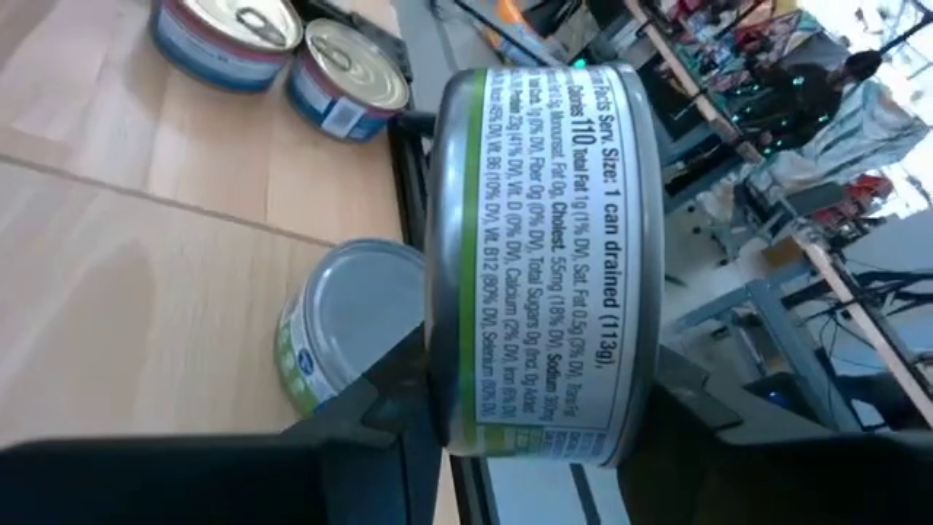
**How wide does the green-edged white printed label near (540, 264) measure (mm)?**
24 millimeters

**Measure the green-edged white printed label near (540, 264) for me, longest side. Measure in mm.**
68 millimeters

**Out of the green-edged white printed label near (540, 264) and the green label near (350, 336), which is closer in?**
The green-edged white printed label

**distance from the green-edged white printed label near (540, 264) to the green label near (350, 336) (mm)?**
116 millimeters

